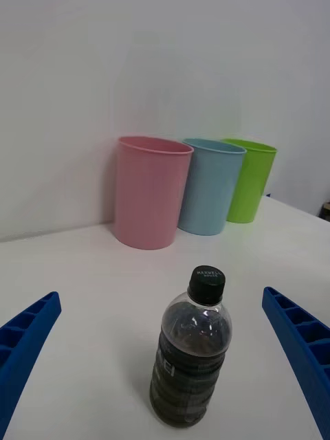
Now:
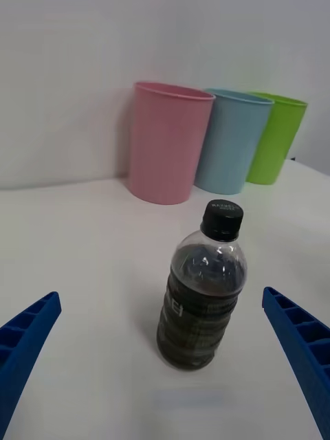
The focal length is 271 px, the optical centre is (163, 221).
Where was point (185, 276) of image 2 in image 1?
[175, 338]
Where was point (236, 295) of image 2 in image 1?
[223, 353]
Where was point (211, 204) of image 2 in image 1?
[196, 271]
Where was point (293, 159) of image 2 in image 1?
[268, 195]
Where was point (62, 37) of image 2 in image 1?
[50, 102]
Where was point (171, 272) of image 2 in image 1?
[162, 332]
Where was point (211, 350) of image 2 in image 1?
[203, 407]
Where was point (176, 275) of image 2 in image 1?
[167, 337]
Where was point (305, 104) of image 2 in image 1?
[275, 150]
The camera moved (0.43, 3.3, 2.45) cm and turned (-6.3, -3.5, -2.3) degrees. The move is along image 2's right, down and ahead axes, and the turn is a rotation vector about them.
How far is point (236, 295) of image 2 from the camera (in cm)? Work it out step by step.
Same point in image 1: (223, 353)
Lens distortion: small
Without the rotation = (223, 353) rotated by (6.3, 3.5, 2.3) degrees = (233, 322)
Parallax in y = 322 - 295 = 27 px
Pixels from centre = 322 - 221 = 101 px
Depth = (focal length * move down - pixels from centre * move ahead) / parallax = (271 * 3.3 - 101 * 2.45) / 27 = (894.3 - 247.45) / 27 = 646.85 / 27 = 24.0 cm
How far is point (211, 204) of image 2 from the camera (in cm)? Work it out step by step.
Same point in image 1: (196, 271)
Lens distortion: small
Without the rotation = (196, 271) rotated by (6.3, 3.5, 2.3) degrees = (211, 243)
Parallax in y = 243 - 204 = 39 px
Pixels from centre = 243 - 221 = 22 px
Depth = (focal length * move down - pixels from centre * move ahead) / parallax = (271 * 3.3 - 22 * 2.45) / 39 = (894.3 - 53.9) / 39 = 840.4 / 39 = 21.5 cm
